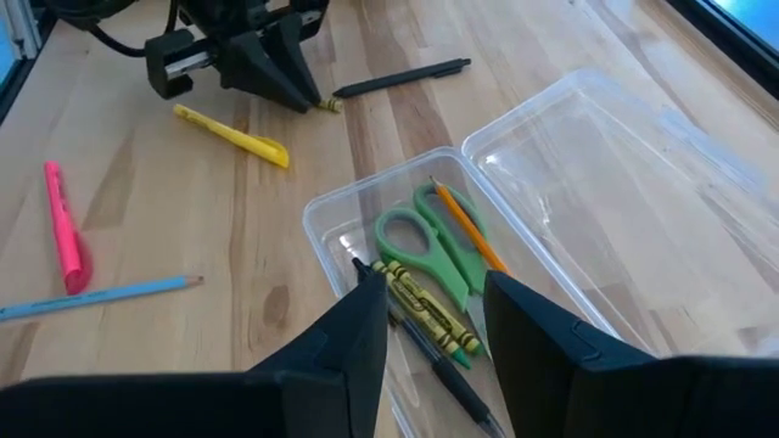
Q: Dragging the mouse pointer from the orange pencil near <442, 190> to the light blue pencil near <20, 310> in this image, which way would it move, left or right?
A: left
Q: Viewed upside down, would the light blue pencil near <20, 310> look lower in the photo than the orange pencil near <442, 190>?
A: no
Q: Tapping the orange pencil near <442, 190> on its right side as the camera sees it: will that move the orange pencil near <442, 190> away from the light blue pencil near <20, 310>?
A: no
